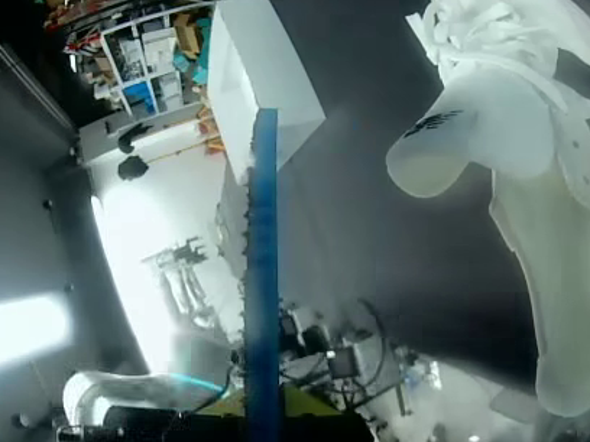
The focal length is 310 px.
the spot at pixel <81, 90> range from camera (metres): 3.873
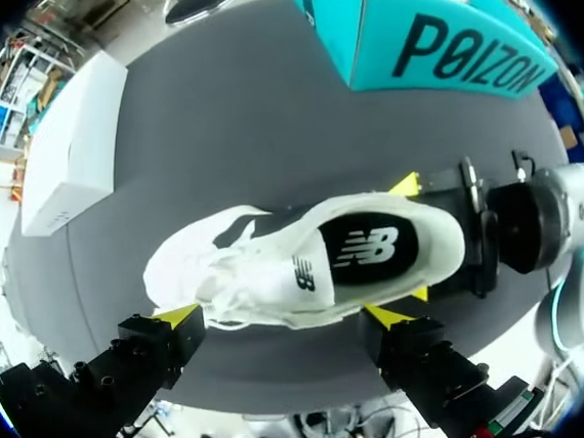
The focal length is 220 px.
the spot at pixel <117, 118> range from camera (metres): 0.265
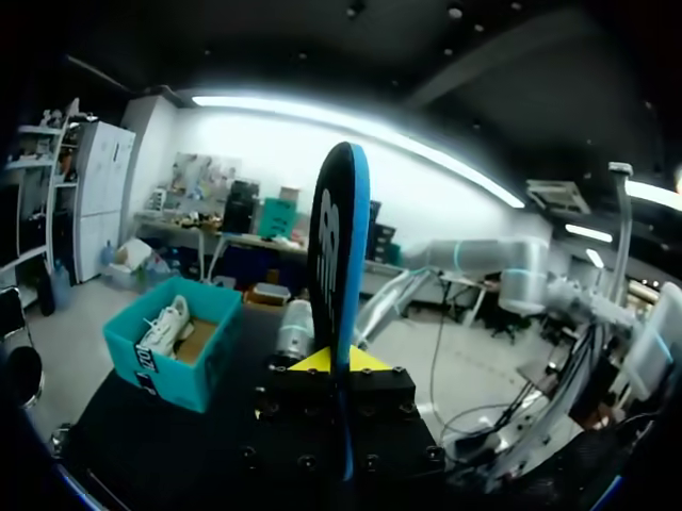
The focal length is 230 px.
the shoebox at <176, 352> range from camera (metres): 0.491
